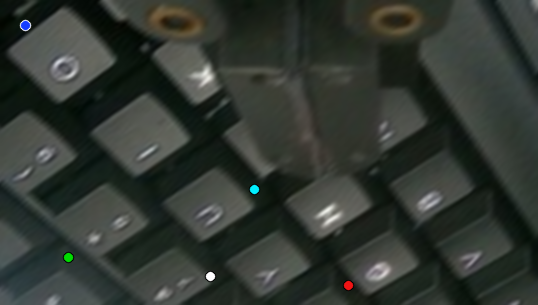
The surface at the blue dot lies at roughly 11.7 centimetres from the camera.
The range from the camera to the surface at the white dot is 14.0 centimetres.
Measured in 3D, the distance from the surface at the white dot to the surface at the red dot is 3.1 centimetres.
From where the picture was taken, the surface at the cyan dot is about 13.1 centimetres away.
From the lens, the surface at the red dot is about 14.4 centimetres away.
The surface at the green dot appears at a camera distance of 14.1 centimetres.
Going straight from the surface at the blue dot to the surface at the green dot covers 5.0 centimetres.
